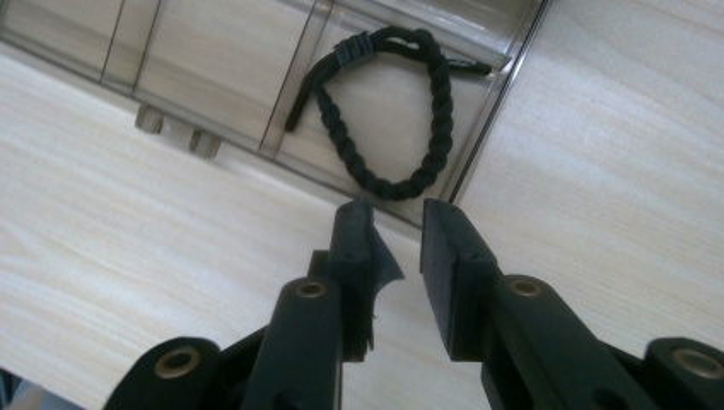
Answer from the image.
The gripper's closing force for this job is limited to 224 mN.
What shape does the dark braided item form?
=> A rough loop
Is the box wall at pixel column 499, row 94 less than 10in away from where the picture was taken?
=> yes
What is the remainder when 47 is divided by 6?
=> The remainder is 5.
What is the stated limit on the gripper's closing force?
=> The closing force is limited to 224 mN.
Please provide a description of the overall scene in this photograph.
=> A pair of dark gripper fingers extends from the bottom of the view over a pale surface with a wood-grain pattern. Beyond them is a transparent, compartmented container, with a black twisted cord lying in one of its sections.
